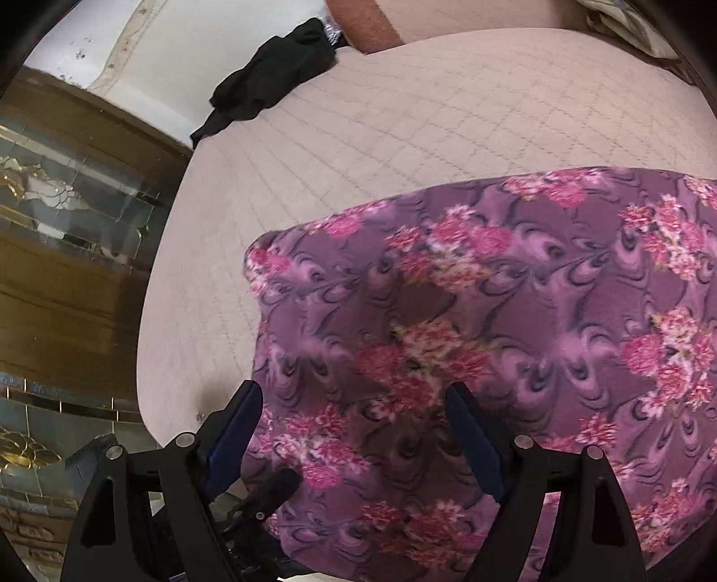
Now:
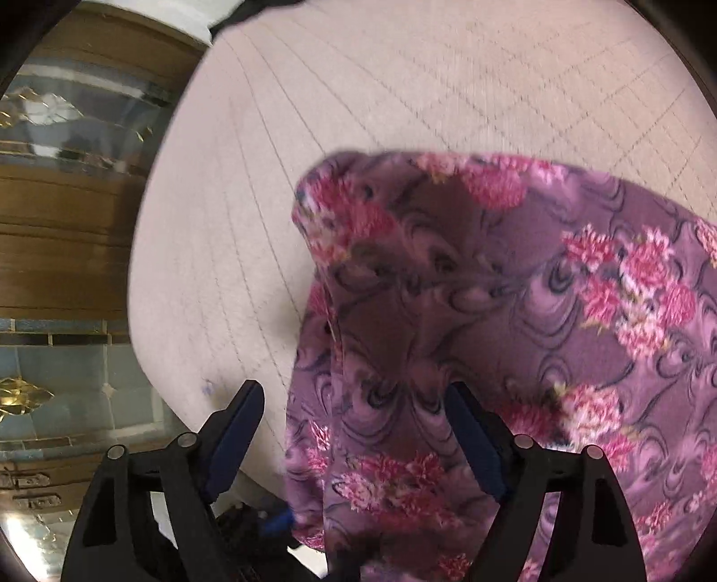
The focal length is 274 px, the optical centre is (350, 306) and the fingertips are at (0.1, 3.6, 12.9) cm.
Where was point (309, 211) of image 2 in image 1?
[250, 267]
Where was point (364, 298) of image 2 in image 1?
[275, 308]
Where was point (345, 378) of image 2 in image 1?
[272, 362]
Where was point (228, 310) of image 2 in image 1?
[215, 352]
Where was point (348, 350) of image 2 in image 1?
[271, 343]
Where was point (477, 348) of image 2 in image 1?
[343, 322]
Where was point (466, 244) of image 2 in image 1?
[329, 263]
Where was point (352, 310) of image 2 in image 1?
[271, 317]
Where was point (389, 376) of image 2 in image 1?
[292, 350]
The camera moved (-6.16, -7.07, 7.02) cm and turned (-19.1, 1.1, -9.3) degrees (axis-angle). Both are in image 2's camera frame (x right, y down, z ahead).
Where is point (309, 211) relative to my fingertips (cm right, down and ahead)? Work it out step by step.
In image 1: (250, 267)
Lens distortion: too large to triangulate
Depth by eye: about 14.0 cm
Right of the camera: about -2.2 cm
Down from the camera: about -5.1 cm
From the fingertips = (right, down, depth) - fingertips = (-2.2, -5.1, 14.0) - (0.1, 3.6, 12.9) = (-2.3, -8.7, 1.1) cm
If I closed now, would that point be between the fingertips? no
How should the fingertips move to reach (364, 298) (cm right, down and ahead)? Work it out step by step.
In image 1: (275, 308)
Lens distortion: small
With the camera's turn undone = (275, 308) rotated by (19.1, -1.1, 9.3) degrees = (273, 200)
Parallax in y = 200 - 298 = -98 px
Pixels from centre = 200 - 306 = -106 px
Depth = (focal length * move down - pixels from centre * move ahead) / parallax = (274 * (-7.07) - (-106) * 7.02) / (-98) = (-1937.18 - (-744.12)) / (-98) = -1193.06 / (-98) = 12.2 cm
Right of the camera = (x - centre x) * depth / focal length = (364 - 350) * 12.2 / 274 = 0.6 cm
Down from the camera = (y - centre y) * depth / focal length = (298 - 306) * 12.2 / 274 = -0.4 cm
From the fingertips = (right, down, depth) - fingertips = (0.6, -0.4, 12.2) - (0.1, 3.6, 12.9) = (0.5, -4.0, -0.7) cm
If I closed now, would that point be between the fingertips? no
